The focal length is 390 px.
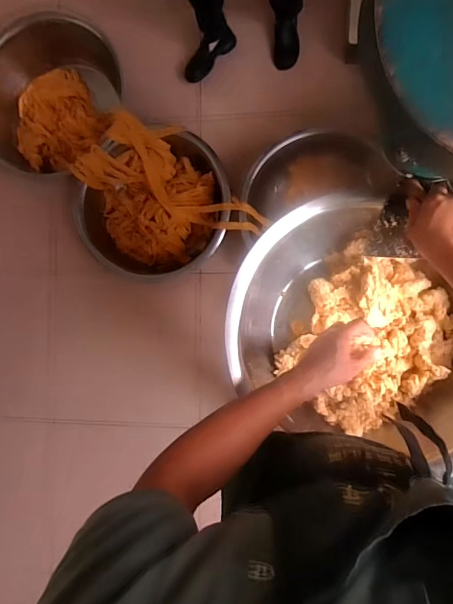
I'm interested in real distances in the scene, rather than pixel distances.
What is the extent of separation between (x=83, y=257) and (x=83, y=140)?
44.3 cm

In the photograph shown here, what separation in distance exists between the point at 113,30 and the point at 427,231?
1.359 meters

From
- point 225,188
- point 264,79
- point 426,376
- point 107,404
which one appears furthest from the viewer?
point 107,404

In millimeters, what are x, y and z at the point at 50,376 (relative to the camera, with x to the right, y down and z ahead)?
(-725, 308, 1631)

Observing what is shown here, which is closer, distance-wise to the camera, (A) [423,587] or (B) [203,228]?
(A) [423,587]

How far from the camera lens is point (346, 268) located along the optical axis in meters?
0.733

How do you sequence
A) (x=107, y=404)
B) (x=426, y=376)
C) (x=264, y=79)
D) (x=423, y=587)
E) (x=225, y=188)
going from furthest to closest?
(x=107, y=404) > (x=264, y=79) > (x=225, y=188) > (x=426, y=376) > (x=423, y=587)

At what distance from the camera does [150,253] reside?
145.2 centimetres

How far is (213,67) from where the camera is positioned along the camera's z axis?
1496 millimetres

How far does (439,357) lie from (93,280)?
1316 millimetres

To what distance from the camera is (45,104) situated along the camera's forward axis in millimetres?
1465

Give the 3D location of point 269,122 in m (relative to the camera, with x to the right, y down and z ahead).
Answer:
(0.174, -0.720, 1.585)

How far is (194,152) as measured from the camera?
145.1 cm

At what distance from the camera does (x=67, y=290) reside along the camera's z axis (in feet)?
5.218

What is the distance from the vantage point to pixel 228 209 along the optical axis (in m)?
1.321

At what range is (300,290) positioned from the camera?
2.554 ft

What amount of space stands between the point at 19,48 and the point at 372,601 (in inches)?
75.02

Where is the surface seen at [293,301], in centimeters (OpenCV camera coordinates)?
(13.2, -0.2, 77.8)

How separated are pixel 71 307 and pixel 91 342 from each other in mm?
182

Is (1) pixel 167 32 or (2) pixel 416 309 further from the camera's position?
(1) pixel 167 32

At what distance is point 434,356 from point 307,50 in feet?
4.209

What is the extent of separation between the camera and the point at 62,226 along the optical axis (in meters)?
1.601

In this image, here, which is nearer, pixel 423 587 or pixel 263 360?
pixel 423 587
